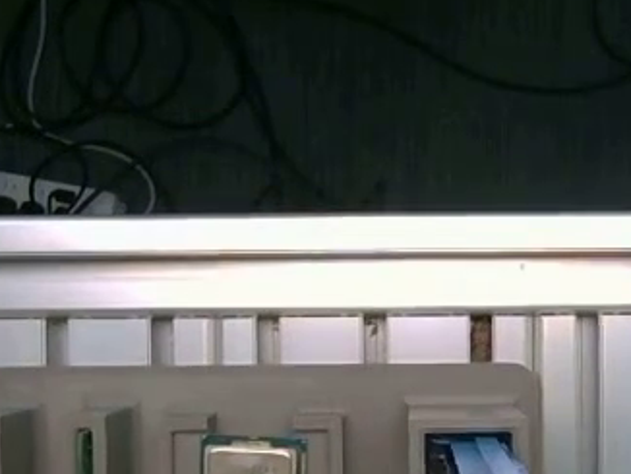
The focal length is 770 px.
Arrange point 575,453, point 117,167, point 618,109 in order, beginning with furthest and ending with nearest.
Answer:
1. point 117,167
2. point 618,109
3. point 575,453

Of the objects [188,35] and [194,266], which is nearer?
[194,266]

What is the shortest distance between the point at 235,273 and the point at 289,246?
0.90 inches

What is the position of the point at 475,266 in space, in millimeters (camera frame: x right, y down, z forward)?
(60, 11, 282)

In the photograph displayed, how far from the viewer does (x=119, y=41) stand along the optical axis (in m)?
1.190

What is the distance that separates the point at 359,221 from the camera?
289 millimetres

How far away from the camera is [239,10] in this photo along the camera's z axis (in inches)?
45.93

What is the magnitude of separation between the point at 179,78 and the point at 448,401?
3.203 feet

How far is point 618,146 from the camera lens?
1075 mm

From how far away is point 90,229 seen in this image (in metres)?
0.303

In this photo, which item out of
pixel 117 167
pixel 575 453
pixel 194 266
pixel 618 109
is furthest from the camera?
pixel 117 167

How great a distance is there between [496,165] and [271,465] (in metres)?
0.893

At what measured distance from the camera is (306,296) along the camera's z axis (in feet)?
0.950

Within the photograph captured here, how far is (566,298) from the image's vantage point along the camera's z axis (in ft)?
0.905

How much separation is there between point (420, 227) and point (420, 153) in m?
0.840

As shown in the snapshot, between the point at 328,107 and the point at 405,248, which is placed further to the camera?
the point at 328,107

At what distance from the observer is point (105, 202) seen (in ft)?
3.796

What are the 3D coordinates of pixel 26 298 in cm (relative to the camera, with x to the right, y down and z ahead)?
(-10.7, 2.4, 30.4)

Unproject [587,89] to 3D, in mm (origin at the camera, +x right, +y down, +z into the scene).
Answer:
(393, -214, 1088)

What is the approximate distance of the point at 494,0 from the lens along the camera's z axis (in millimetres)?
1116

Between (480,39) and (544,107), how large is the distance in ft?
0.439

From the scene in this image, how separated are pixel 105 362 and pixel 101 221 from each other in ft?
0.173
